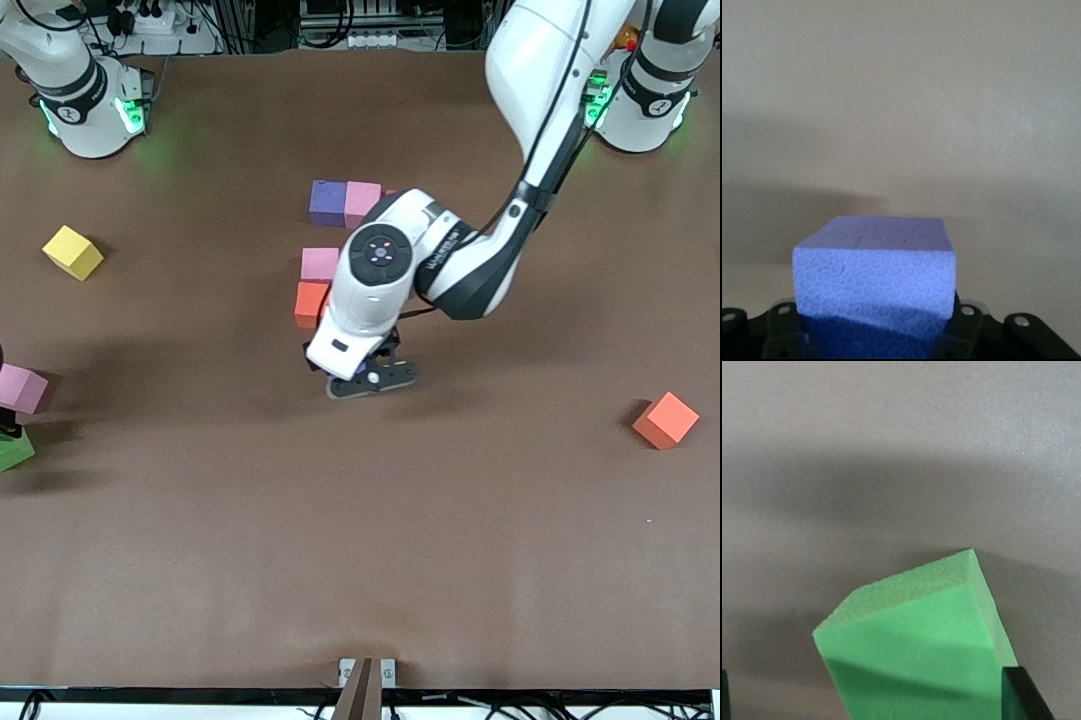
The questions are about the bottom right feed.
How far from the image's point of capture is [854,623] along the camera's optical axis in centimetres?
15.8

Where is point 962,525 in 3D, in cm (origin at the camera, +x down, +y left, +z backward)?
(-0.7, -2.7, -21.0)

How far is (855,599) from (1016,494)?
83 millimetres

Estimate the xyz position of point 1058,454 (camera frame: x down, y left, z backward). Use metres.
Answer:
(-0.037, -0.068, -0.199)

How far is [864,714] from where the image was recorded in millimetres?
164

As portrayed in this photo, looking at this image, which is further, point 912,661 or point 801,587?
point 801,587

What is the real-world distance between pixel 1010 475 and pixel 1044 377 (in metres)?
0.04

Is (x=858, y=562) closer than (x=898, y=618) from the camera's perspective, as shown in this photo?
No

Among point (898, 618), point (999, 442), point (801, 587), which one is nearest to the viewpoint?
point (898, 618)

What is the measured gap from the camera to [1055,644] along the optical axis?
8.32 inches

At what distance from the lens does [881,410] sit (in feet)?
0.69

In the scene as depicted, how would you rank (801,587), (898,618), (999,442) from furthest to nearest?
(801,587)
(999,442)
(898,618)

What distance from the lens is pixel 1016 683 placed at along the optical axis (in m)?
0.14

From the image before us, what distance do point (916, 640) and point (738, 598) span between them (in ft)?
0.39

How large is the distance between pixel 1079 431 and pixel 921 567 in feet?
0.30

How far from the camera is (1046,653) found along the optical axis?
213mm

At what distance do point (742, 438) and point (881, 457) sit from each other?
0.229ft

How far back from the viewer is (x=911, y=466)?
210mm

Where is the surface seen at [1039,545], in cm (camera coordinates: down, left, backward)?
(0.2, -6.1, -20.6)

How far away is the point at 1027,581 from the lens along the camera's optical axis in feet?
0.69

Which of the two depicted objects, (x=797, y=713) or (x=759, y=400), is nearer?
(x=759, y=400)

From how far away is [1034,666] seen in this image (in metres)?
0.21

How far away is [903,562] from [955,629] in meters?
0.07
